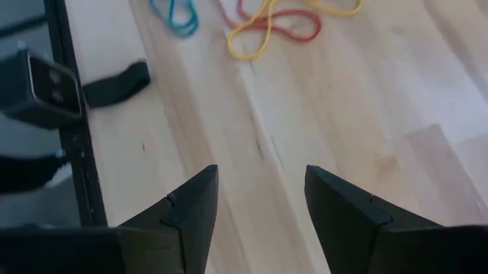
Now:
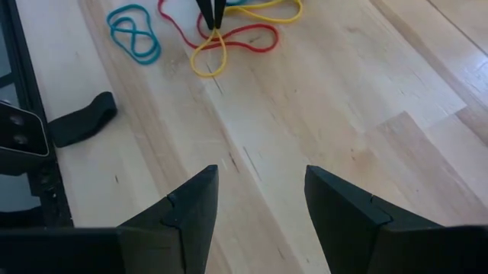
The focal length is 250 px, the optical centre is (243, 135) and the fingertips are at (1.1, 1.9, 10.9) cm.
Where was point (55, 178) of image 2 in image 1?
[84, 137]
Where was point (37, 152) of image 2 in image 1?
[71, 110]
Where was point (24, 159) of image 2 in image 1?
[58, 116]
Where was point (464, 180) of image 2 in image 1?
[482, 199]
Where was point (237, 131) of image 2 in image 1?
[267, 120]
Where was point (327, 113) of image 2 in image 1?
[358, 114]
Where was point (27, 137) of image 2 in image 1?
[63, 96]
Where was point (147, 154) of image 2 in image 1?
[174, 127]
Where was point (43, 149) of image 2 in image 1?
[76, 109]
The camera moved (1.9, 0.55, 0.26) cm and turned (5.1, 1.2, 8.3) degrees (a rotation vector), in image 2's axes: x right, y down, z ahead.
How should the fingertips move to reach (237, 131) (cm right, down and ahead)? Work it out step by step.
Match in image 1: (267, 120)
Lens distortion: small
With the camera's turn undone = (267, 120) rotated by (-5.1, -1.2, -8.3) degrees = (261, 139)
Parallax in x = 261 - 237 = 24 px
Pixels from centre = 261 - 243 = 18 px
Depth = (focal length * move right - pixels from centre * move ahead) / parallax = (250 * 1.9 - 18 * 0.26) / 24 = (475 - 4.68) / 24 = 470.32 / 24 = 19.6 cm
Right of the camera = (x - centre x) * depth / focal length = (237 - 243) * 19.6 / 250 = -0.5 cm
Down from the camera = (y - centre y) * depth / focal length = (131 - 135) * 19.6 / 250 = -0.3 cm
Offset = (right, down, depth) - fingertips = (-0.5, -0.3, 19.6) - (1.1, 1.9, 10.9) = (-1.6, -2.2, 8.7) cm
Is that point where the fingertips would close? no
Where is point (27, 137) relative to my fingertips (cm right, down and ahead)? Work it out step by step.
Match in image 1: (63, 96)
Lens distortion: small
With the camera's turn undone = (63, 96) rotated by (-5.1, -1.2, -8.3) degrees = (54, 145)
Parallax in x = 54 - 27 = 27 px
Pixels from centre = 54 - 243 = -189 px
Depth = (focal length * move right - pixels from centre * move ahead) / parallax = (250 * 1.9 - (-189) * 0.26) / 27 = (475 - (-49.14)) / 27 = 524.14 / 27 = 19.4 cm
Right of the camera: about -17.0 cm
Down from the camera: about 0.1 cm
Offset = (right, down, depth) - fingertips = (-17.0, 0.1, 19.4) - (1.1, 1.9, 10.9) = (-18.1, -1.8, 8.5) cm
Is that point where the fingertips would close? no
